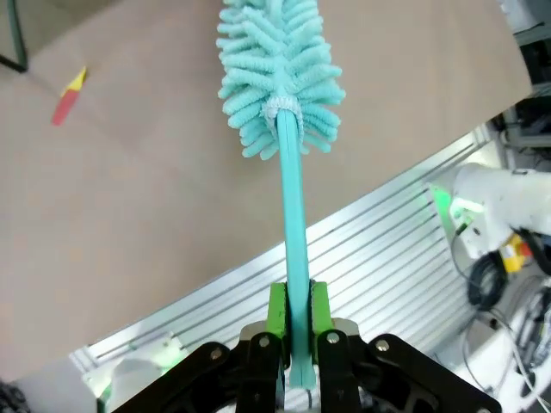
Of the red scrap at (x=66, y=96) and the duster at (x=280, y=69), which one is farther from the camera? The red scrap
Could you estimate how far pixel (x=79, y=169) is from the camera? A rough figure will do. Approximately 13 in
i need the depth for pixel (x=366, y=127)
A rough figure will do. Approximately 16 in
Is the distance from the camera to pixel (x=151, y=115) smaller than the distance from the camera to pixel (x=245, y=360)? No
Report the point-to-point distance between the duster at (x=280, y=69) and the red scrap at (x=66, y=96). A rough figure will do. Approximately 13 in
